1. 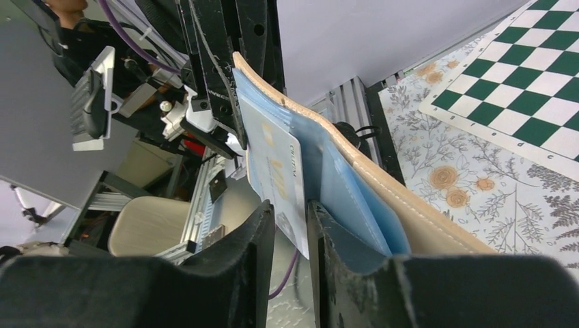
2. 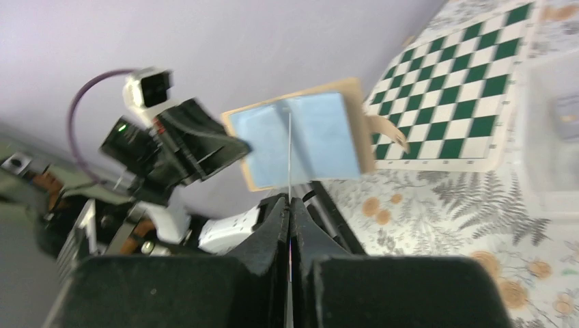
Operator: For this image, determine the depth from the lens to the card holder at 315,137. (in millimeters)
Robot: About 308 millimetres
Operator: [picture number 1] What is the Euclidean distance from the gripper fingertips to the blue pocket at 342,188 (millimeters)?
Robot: About 49 millimetres
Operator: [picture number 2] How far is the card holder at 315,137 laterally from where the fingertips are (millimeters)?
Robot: Right: 24 millimetres
